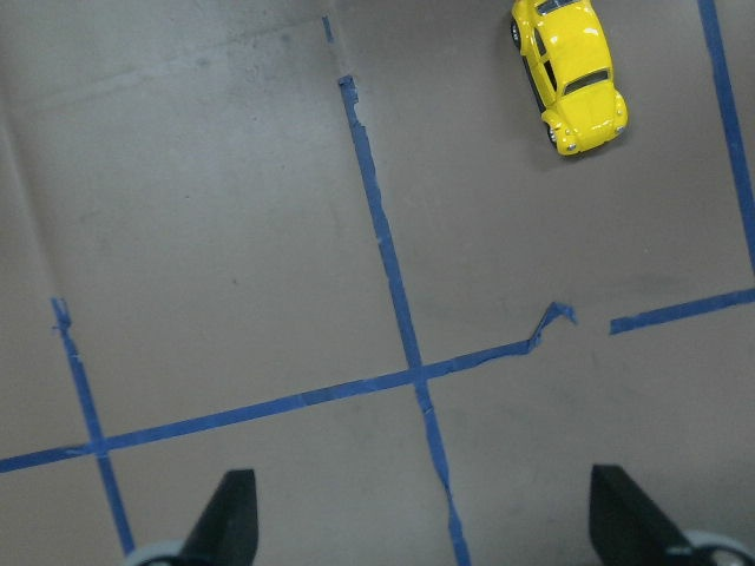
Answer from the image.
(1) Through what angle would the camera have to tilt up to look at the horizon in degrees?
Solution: 83
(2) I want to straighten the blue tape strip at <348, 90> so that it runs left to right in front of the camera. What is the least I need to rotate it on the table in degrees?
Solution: 76
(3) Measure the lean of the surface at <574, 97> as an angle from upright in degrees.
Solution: 81
